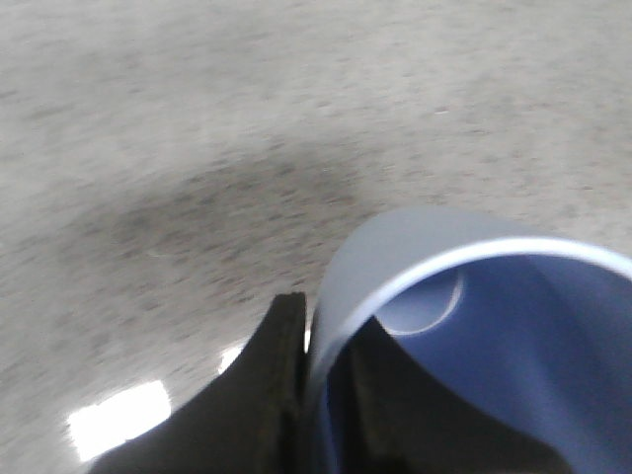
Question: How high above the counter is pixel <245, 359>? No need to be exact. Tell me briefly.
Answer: Its height is 0.14 metres.

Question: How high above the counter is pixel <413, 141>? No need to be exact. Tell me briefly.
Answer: It's 0.00 metres up.

